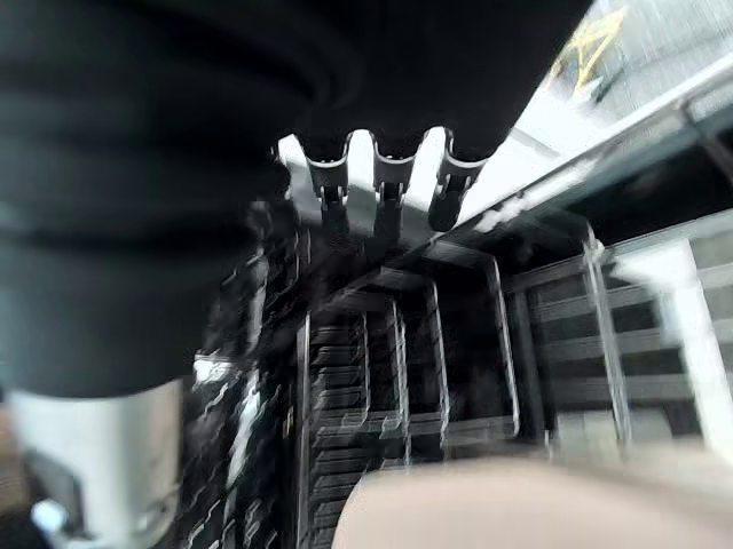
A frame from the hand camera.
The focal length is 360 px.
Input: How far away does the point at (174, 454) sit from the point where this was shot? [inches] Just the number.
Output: 5.6
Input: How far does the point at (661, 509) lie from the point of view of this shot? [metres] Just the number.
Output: 0.087
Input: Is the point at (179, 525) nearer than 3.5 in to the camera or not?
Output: No
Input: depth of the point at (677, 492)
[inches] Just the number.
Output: 3.6
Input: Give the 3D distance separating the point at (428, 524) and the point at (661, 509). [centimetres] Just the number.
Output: 6.3
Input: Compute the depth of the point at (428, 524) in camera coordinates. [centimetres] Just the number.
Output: 11.8
